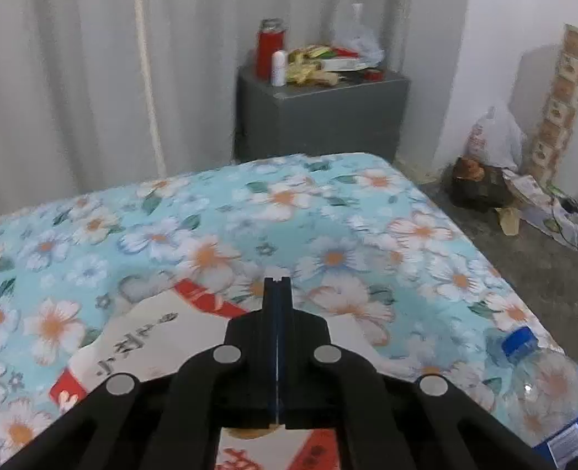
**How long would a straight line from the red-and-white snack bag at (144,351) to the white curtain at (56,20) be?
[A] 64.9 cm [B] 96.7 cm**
B

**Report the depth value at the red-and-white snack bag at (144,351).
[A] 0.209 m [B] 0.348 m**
A

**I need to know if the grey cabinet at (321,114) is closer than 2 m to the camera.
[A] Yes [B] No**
A

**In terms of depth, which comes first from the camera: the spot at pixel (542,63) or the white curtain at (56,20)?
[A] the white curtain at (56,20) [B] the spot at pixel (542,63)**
A

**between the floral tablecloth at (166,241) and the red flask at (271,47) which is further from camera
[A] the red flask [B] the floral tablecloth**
A

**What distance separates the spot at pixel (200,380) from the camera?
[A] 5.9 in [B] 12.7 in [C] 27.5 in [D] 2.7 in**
D

